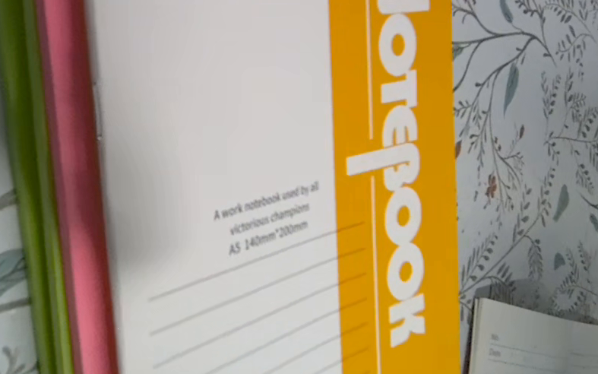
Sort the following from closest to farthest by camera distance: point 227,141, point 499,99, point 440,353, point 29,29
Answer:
point 29,29 < point 227,141 < point 440,353 < point 499,99

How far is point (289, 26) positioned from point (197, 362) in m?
0.087

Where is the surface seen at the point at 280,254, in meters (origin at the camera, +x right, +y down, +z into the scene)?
(-0.007, 0.017, 0.150)

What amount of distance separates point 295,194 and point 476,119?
199mm

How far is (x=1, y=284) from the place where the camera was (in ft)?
0.390

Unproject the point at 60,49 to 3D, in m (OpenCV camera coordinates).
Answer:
(-0.052, -0.028, 0.103)

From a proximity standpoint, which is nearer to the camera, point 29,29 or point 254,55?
point 29,29

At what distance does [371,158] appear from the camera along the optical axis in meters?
0.179

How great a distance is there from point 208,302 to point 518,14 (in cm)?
29.9

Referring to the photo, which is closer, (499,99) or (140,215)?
(140,215)

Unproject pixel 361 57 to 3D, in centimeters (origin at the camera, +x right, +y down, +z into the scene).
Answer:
(1.7, -3.8, 16.9)

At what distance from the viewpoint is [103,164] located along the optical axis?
0.106 meters

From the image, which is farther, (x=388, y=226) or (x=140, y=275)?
(x=388, y=226)

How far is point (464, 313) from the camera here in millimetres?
328

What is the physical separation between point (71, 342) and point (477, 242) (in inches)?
10.33

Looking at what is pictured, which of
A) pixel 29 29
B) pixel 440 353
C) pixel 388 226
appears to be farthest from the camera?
pixel 440 353

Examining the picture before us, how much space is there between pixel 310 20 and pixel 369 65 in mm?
30

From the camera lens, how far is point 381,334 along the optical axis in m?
0.191

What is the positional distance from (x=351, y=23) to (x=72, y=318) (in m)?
0.113

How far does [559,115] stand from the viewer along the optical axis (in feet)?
1.380

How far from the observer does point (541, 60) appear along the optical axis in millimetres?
390

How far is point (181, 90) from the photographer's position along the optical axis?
0.389ft

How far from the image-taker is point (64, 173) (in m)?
0.107
